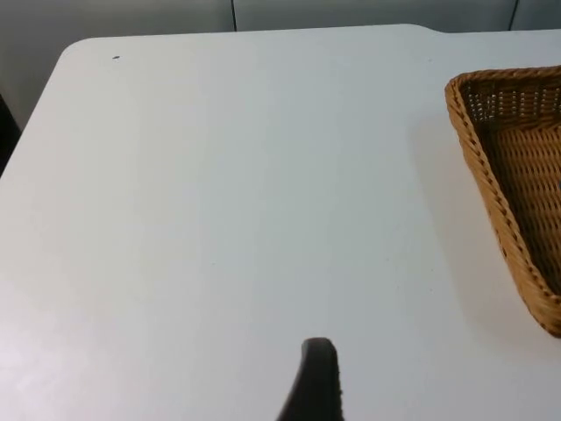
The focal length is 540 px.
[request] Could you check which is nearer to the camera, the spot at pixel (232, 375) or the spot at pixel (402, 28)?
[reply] spot at pixel (232, 375)
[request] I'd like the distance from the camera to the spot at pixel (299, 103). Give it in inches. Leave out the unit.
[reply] 26.1
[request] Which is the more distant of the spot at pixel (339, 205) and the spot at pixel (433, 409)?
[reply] spot at pixel (339, 205)
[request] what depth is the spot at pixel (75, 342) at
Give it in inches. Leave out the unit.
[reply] 17.9
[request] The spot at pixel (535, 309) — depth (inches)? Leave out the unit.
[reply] 16.2
